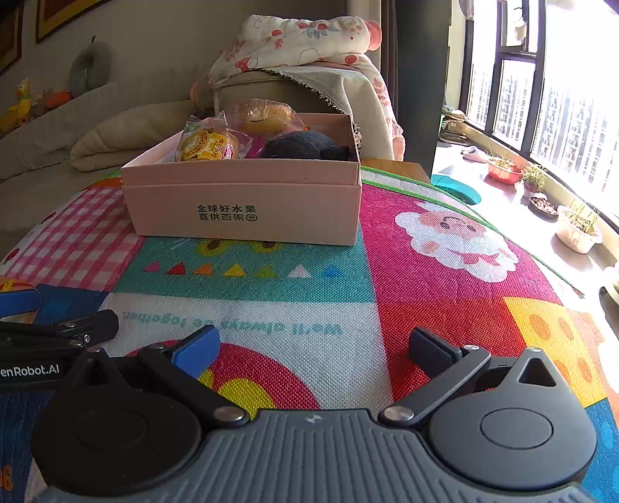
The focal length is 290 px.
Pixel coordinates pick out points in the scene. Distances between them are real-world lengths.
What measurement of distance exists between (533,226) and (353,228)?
5.669 feet

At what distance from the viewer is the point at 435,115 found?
0.90 metres

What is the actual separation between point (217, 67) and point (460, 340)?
58.0 centimetres

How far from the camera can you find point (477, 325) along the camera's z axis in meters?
0.16

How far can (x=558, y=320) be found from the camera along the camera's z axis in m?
0.16

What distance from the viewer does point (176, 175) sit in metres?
0.20

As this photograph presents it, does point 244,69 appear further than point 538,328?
Yes

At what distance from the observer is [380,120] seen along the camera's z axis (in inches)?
15.80

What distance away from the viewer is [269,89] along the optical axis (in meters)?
0.38

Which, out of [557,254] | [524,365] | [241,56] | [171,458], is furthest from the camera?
[557,254]

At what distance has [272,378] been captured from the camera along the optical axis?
13.5 centimetres

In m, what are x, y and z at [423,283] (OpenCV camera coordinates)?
(0.076, 0.016, 0.190)

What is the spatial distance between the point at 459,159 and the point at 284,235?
253.1 centimetres

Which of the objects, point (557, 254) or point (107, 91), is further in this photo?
point (557, 254)

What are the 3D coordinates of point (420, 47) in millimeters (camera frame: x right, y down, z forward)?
(356, -710, 716)

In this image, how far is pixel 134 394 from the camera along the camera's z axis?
55 mm

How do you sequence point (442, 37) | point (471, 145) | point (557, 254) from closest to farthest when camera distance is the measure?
1. point (442, 37)
2. point (557, 254)
3. point (471, 145)

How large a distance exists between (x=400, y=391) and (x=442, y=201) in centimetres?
24.3

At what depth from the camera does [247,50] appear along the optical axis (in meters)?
0.42

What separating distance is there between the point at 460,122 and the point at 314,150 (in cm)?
334.0

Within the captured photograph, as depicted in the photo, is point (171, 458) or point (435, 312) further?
point (435, 312)

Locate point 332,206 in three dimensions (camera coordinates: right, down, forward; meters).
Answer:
(0.013, -0.039, 0.203)

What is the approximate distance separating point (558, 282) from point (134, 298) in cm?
38.0
